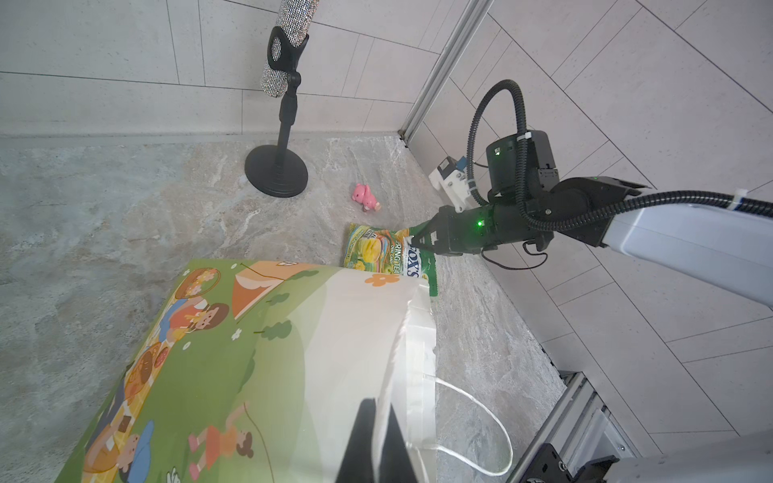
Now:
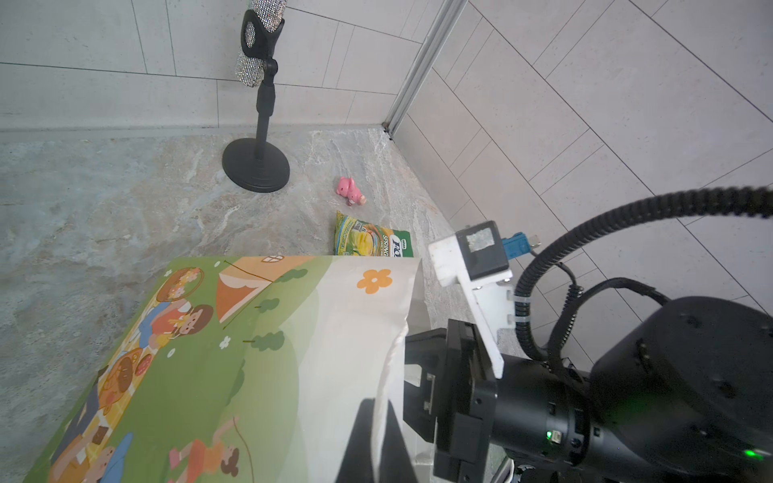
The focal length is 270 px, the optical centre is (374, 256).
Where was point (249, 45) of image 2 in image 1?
[275, 59]
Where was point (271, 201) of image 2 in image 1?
[289, 206]
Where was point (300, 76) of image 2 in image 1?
[320, 86]
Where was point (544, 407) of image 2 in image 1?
moved
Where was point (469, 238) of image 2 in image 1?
moved
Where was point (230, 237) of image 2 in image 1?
[251, 239]
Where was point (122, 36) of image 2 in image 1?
[160, 50]
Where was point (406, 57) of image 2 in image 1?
[423, 67]
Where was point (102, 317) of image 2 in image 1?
[132, 312]
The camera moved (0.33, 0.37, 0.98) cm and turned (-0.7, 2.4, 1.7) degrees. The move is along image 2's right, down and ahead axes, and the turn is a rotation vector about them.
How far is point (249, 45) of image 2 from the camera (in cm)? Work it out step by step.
In image 1: (275, 59)
Lens distortion: small, but non-square pixels can throw off triangulation
Estimated depth ~ 35.7 cm
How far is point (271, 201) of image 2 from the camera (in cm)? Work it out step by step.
In image 1: (289, 206)
Lens distortion: small
Without the rotation = (289, 206) rotated by (0.7, -2.4, -1.7) degrees = (275, 205)
Disparity in x = 275 - 271 = 4 px, too small to triangulate
Estimated depth ~ 48.1 cm
